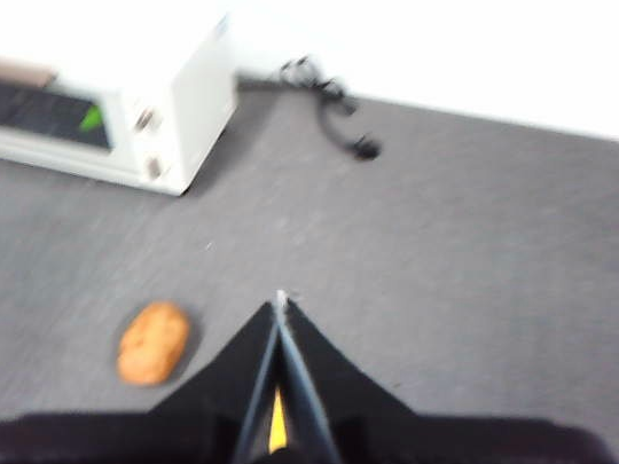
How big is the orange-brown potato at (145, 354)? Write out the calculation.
Real span ≈ 8.8 cm
Edges: (129, 382), (175, 306)
Apparent span = sqrt((175 - 129)^2 + (382 - 306)^2) = 89 px
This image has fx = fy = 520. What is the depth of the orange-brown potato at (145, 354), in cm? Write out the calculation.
Distance = focal length * real span / apparent span = 520 * 8.8 / 89 = 51.4 cm
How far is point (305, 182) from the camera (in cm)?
77.1
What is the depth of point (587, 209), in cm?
74.9
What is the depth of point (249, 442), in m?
0.086
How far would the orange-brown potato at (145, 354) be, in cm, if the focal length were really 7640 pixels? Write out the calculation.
Distance = focal length * real span / apparent span = 7640 * 8.8 / 89 = 755.4 cm
